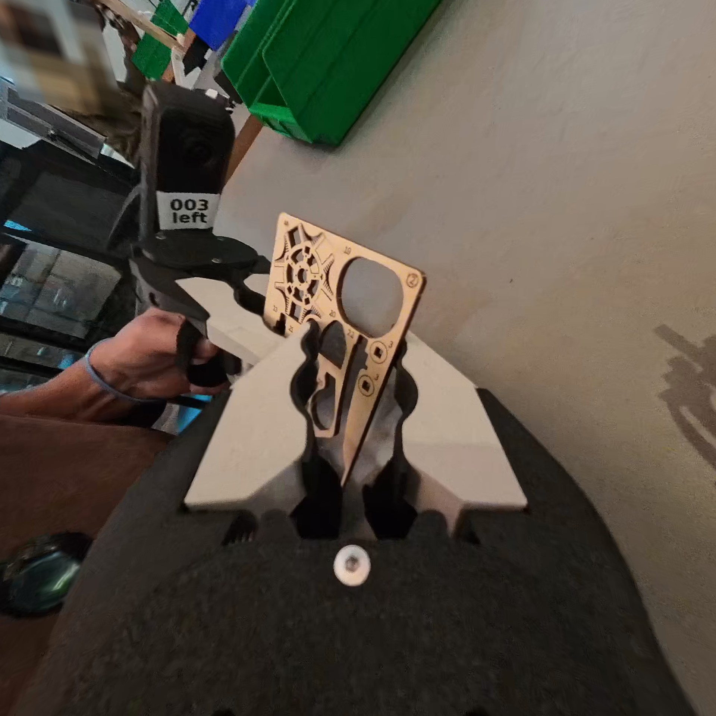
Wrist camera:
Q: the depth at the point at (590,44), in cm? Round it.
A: Roughly 18cm
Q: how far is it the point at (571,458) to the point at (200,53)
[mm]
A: Roughly 1957mm
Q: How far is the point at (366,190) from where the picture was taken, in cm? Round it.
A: Roughly 28cm
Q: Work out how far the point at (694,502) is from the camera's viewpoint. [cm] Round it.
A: Roughly 10cm
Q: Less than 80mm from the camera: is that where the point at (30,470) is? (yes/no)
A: No
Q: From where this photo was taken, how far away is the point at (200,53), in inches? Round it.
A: Roughly 51in
